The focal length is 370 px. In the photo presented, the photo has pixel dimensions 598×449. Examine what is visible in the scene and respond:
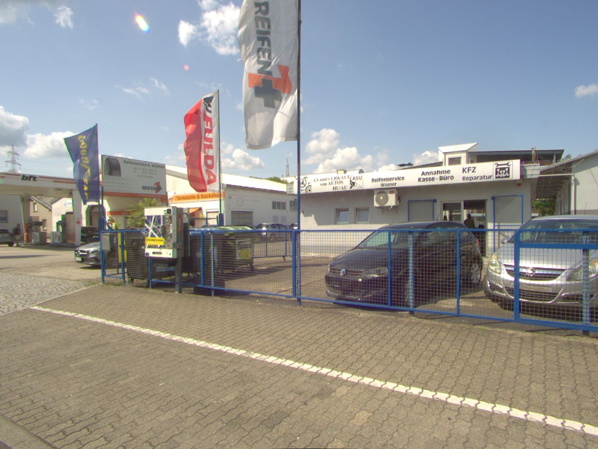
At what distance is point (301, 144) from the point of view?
6307 millimetres

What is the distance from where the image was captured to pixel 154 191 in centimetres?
1091

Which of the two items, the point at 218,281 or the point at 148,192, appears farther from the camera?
the point at 148,192

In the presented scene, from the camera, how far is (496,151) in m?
69.0

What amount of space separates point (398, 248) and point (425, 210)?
31.4ft

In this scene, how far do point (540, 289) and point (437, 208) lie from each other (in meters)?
9.26

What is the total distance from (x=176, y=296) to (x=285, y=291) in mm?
2269

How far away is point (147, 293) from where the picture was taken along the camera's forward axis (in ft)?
25.8

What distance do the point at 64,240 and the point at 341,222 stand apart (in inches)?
952

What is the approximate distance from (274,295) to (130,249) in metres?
3.89

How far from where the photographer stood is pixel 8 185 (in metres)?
26.6

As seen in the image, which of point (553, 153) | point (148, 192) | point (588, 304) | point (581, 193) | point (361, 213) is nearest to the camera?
point (588, 304)

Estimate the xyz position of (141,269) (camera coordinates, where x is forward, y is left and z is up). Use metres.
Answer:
(8.77, 3.72, -1.03)

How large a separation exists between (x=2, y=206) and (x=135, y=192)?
53.2 metres

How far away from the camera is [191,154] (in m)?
12.4

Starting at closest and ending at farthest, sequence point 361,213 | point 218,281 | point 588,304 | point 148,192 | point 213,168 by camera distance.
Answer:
1. point 588,304
2. point 218,281
3. point 148,192
4. point 213,168
5. point 361,213

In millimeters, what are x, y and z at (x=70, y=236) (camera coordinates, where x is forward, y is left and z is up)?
(29298, 17823, -909)

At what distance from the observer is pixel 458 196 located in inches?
534

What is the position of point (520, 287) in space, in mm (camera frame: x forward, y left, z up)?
(4455, -2756, -747)

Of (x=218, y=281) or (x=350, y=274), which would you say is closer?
(x=350, y=274)

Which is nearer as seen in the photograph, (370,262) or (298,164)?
(370,262)

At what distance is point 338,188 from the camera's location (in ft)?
51.0

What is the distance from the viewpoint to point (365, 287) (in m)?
5.67
